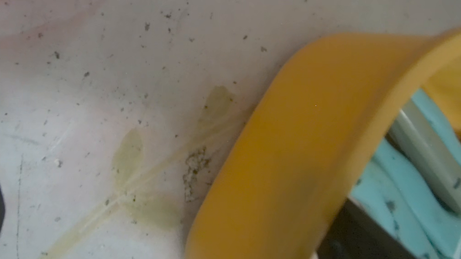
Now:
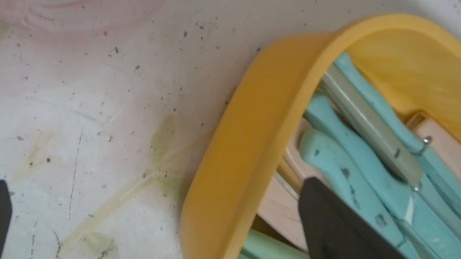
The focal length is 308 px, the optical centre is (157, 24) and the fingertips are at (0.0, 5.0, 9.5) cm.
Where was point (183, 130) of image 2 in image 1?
[151, 144]
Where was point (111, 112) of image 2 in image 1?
[58, 132]
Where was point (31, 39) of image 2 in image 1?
out of view
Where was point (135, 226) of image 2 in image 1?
out of view
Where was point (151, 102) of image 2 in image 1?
[108, 115]
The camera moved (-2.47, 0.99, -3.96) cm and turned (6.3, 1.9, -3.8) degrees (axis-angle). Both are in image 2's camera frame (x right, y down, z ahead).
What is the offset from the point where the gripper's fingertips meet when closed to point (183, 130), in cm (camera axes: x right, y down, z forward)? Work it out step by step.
In image 1: (151, 144)
Lens distortion: small
Without the rotation = (151, 144) rotated by (-6.3, -1.9, 3.8) degrees = (131, 184)
Disparity in y = 184 - 130 = 54 px
Pixels from centre = 184 - 24 = 160 px
Depth = (focal length * move down - pixels from centre * move ahead) / disparity = (308 * 0.99 - 160 * (-3.96)) / 54 = (304.92 - (-633.6)) / 54 = 938.52 / 54 = 17.4 cm
Right of the camera ≈ 1.5 cm
Down from the camera ≈ 5.6 cm
Offset = (right, down, depth) - fingertips = (1.5, 5.6, 17.4) - (0.0, 5.0, 9.5) = (1.5, 0.6, 7.9) cm
Between the fingers? no
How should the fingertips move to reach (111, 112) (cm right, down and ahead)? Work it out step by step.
In image 1: (58, 132)
Lens distortion: small
Without the rotation = (58, 132) rotated by (-6.3, -1.9, 3.8) degrees = (33, 166)
Disparity in x = 33 - 111 = -78 px
Pixels from centre = 33 - 157 = -124 px
Depth = (focal length * move right - pixels from centre * move ahead) / disparity = (308 * (-2.47) - (-124) * (-3.96)) / (-78) = (-760.76 - 491.04) / (-78) = -1251.8 / (-78) = 16.0 cm
Right of the camera ≈ -2.4 cm
Down from the camera ≈ 4.3 cm
Offset = (right, down, depth) - fingertips = (-2.4, 4.3, 16.0) - (0.0, 5.0, 9.5) = (-2.4, -0.7, 6.5) cm
Between the fingers? no
